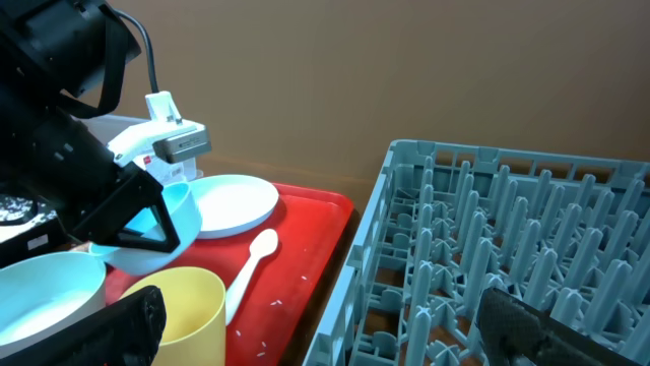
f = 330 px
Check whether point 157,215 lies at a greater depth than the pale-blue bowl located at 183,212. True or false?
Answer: False
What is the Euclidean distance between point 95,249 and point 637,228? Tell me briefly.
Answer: The Euclidean distance from point 95,249 to point 637,228 measures 653mm.
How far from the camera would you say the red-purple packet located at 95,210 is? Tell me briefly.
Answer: I don't see a red-purple packet.
